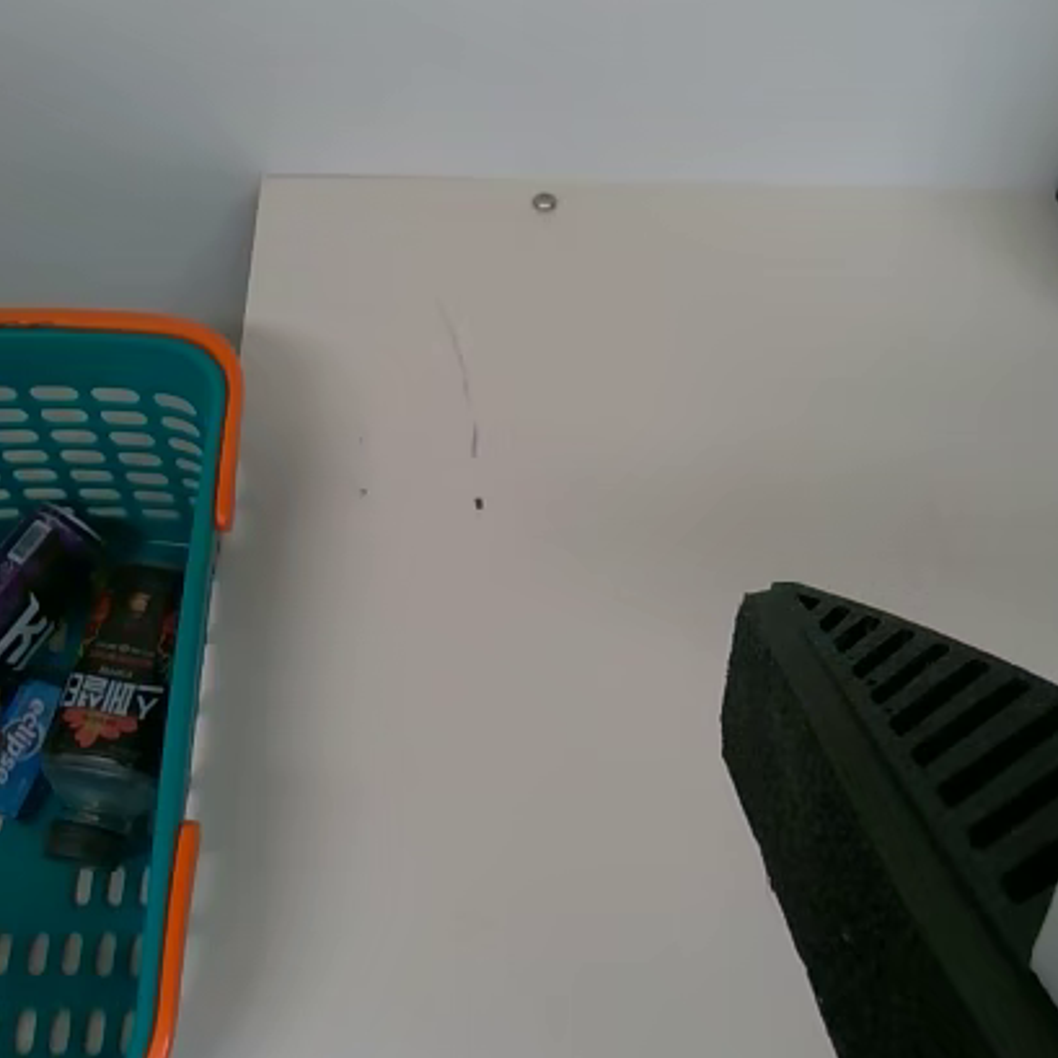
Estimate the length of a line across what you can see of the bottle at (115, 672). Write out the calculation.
Actual span ≈ 15.6 cm
Endpoints: (84, 859), (133, 568)
Span in the image = sqrt((133 - 84)^2 + (859 - 568)^2) = 295 px
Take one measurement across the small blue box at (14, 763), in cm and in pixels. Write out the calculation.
Actual span ≈ 7.2 cm
Endpoints: (2, 812), (37, 682)
Span in the image = sqrt((37 - 2)^2 + (812 - 682)^2) = 135 px
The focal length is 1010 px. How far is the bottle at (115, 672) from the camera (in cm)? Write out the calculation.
Distance from the camera = focal length * actual span / span in the image = 1010 * 15.6 / 295 = 53.4 cm
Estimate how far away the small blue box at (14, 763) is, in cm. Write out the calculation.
Distance from the camera = focal length * actual span / span in the image = 1010 * 7.2 / 135 = 53.9 cm
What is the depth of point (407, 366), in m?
0.54
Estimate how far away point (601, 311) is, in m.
0.56
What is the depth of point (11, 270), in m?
0.67
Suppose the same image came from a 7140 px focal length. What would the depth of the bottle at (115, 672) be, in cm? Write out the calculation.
Distance from the camera = focal length * actual span / span in the image = 7140 * 15.6 / 295 = 377.6 cm
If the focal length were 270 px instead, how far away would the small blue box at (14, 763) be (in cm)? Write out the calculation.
Distance from the camera = focal length * actual span / span in the image = 270 * 7.2 / 135 = 14.4 cm
